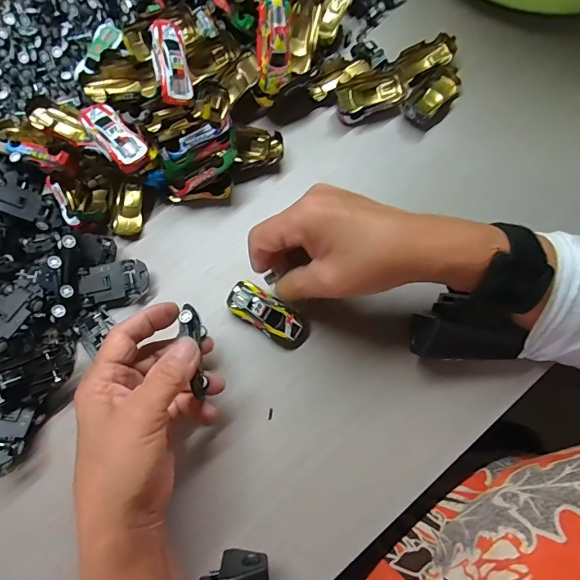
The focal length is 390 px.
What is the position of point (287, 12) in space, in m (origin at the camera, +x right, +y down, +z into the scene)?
(-0.004, -0.221, 0.338)

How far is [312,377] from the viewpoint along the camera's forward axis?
0.968 feet

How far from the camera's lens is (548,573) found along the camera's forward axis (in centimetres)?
18.6

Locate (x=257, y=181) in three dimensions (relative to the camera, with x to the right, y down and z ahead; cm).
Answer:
(-3.1, -9.6, 36.4)

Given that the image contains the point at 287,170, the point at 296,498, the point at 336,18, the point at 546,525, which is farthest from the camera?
the point at 336,18

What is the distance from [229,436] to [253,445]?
2.0 centimetres

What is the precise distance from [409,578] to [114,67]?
462 millimetres

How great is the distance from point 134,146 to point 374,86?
0.751ft

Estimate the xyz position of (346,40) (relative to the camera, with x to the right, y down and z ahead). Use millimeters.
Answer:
(53, -244, 418)

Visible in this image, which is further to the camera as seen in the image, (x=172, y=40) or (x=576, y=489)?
(x=172, y=40)

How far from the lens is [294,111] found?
1.264 ft

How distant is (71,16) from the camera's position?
1.308 feet

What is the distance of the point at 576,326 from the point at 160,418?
262 millimetres

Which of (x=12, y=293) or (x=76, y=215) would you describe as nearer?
(x=12, y=293)

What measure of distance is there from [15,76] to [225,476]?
41.5 centimetres

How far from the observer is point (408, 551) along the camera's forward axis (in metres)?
0.28

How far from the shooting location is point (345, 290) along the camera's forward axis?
0.24 meters

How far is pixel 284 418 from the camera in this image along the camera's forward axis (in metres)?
0.29

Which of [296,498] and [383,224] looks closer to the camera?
[383,224]

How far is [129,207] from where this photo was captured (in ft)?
1.13

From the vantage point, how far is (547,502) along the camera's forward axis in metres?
0.21

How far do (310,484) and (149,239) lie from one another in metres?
0.24

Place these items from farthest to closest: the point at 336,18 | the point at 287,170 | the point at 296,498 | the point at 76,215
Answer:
the point at 336,18
the point at 287,170
the point at 76,215
the point at 296,498
